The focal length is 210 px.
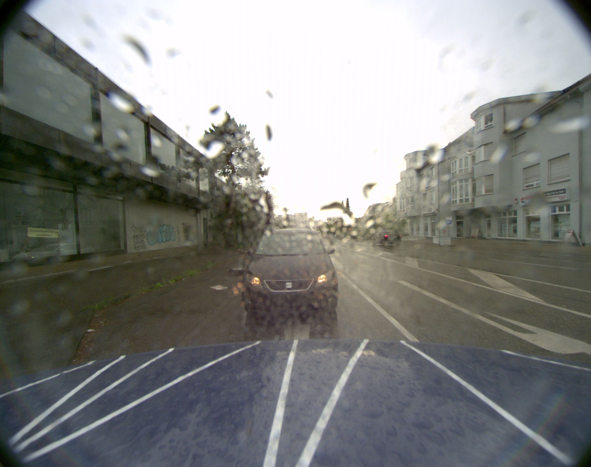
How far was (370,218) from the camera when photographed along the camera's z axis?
7112 centimetres

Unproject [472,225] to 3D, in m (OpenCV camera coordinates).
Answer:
(19.31, -1.09, 22.80)

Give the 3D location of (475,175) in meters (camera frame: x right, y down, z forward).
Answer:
(17.33, -5.86, 20.11)

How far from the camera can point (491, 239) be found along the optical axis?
20.5 metres

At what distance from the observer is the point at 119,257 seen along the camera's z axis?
9586mm

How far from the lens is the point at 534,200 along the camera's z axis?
15.5 metres

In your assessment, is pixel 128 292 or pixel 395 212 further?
pixel 395 212

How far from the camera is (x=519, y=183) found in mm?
16957

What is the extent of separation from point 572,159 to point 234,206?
24.5 m

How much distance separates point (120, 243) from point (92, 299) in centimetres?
789

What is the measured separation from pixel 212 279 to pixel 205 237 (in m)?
11.2

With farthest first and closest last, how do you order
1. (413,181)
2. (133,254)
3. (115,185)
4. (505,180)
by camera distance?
(413,181) > (505,180) > (133,254) > (115,185)

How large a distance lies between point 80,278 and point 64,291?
69.2 inches

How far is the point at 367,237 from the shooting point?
140 ft

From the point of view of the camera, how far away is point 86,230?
983cm

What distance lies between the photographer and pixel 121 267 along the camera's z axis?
9582mm

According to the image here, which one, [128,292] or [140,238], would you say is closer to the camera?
[128,292]

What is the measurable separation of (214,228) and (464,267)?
18760mm

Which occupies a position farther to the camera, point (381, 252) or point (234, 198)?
point (234, 198)

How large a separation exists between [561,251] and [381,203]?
215 ft

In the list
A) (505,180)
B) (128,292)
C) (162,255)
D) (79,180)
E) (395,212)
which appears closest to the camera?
(128,292)

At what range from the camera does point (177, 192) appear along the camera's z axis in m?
12.1

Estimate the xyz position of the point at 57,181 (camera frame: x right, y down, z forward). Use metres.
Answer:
(-7.88, -1.80, 6.84)
